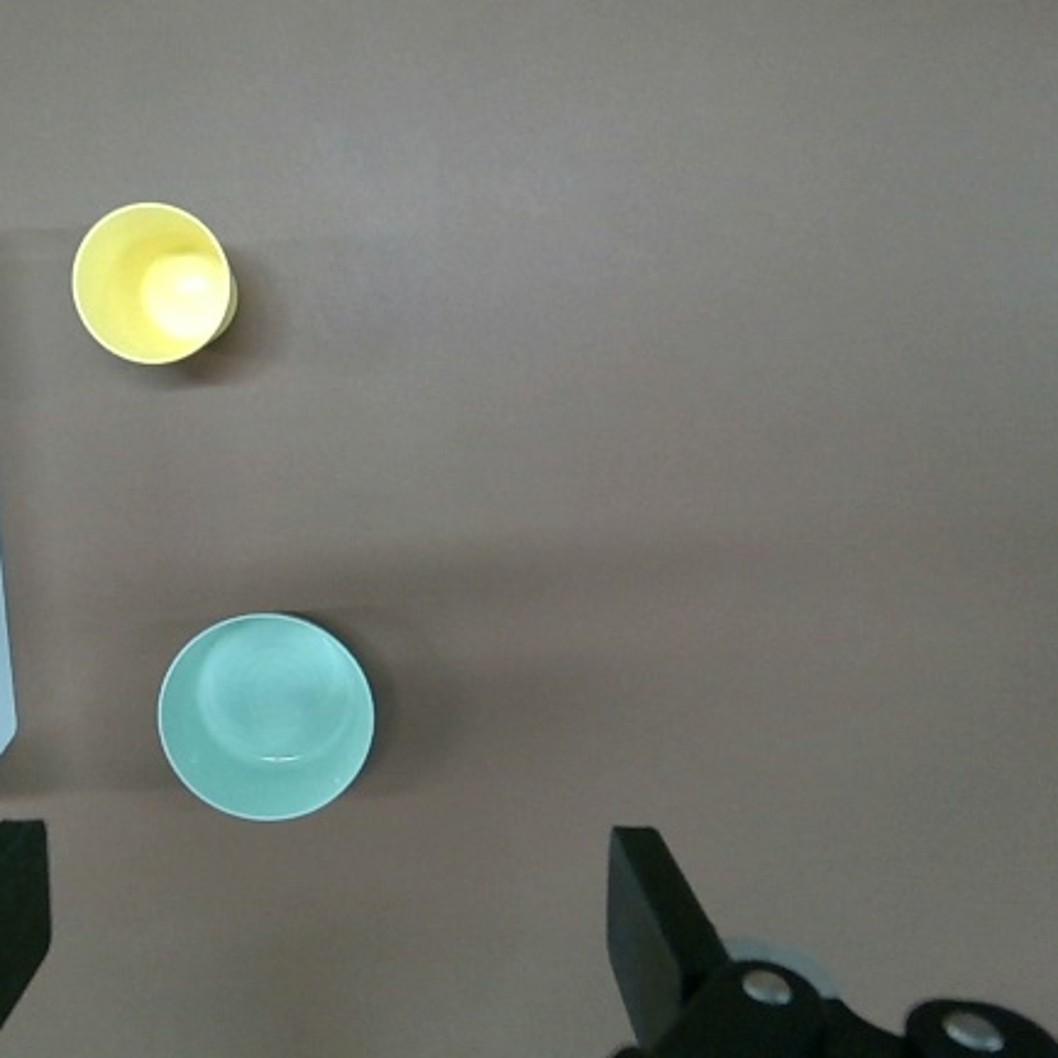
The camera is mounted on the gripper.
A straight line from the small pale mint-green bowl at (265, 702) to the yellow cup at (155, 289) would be 250 mm long.
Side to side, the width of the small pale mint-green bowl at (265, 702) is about 122 mm.
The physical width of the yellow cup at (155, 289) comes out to 83 mm.
